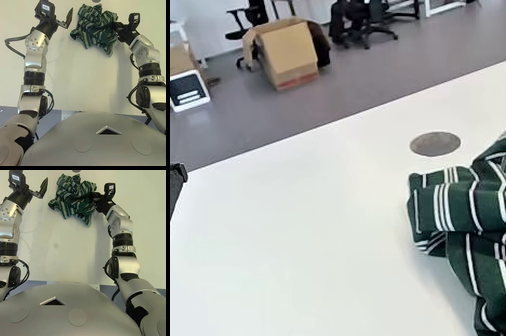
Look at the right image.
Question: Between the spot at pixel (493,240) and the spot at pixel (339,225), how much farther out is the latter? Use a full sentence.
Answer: The extra depth of the spot at pixel (339,225) over the spot at pixel (493,240) is 0.072 m.

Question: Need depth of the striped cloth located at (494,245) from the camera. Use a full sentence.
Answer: From the viewpoint of this photo, the striped cloth located at (494,245) is 0.233 m away.

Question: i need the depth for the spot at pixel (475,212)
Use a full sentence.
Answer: In this image, the depth of the spot at pixel (475,212) is roughly 0.244 m.

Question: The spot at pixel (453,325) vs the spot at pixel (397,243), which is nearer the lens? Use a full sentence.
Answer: Of the spot at pixel (453,325) and the spot at pixel (397,243), nearest the camera position is the spot at pixel (453,325).

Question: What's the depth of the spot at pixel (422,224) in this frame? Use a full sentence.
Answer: The range from the camera to the spot at pixel (422,224) is 0.268 m.

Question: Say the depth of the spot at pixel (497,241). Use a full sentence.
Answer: In this image, the depth of the spot at pixel (497,241) is roughly 0.235 m.

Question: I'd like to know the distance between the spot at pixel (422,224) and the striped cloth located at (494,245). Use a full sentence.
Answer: Measured point to point, the spot at pixel (422,224) and the striped cloth located at (494,245) are 0.054 m apart.

